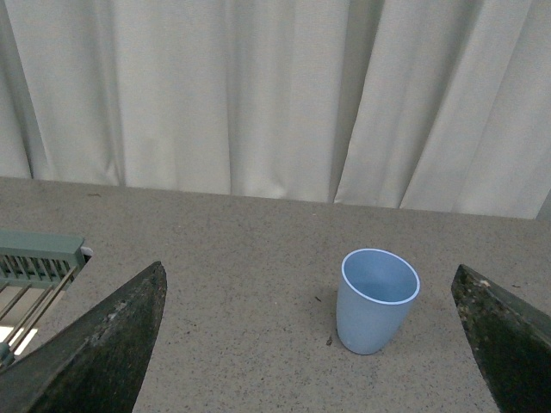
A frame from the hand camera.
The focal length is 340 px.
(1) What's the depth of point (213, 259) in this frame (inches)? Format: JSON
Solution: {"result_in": 20.0}
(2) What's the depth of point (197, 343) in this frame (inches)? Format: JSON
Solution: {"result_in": 15.3}
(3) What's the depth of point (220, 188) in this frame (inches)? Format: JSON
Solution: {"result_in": 25.8}
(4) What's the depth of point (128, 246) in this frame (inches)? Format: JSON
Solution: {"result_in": 20.6}
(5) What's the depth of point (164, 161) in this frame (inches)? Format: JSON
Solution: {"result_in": 24.9}
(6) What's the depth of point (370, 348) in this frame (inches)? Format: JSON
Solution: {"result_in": 14.8}
